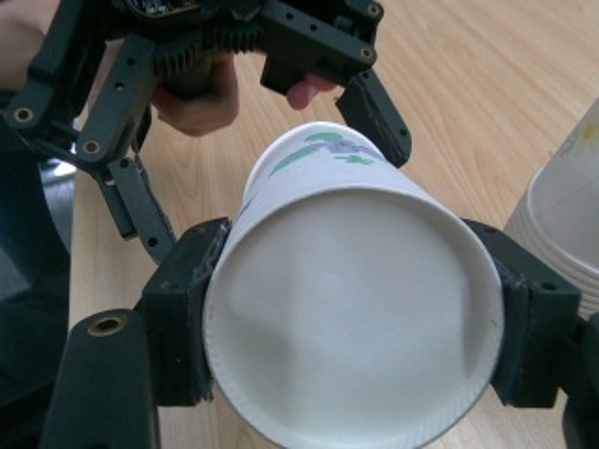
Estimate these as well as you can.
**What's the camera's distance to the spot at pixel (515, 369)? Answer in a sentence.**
That's 7.5 cm.

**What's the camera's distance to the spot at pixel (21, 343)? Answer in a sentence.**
That's 31.9 cm.

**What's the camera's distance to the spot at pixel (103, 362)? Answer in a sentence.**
That's 6.1 cm.

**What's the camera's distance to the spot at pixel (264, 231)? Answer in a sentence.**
That's 7.3 cm.

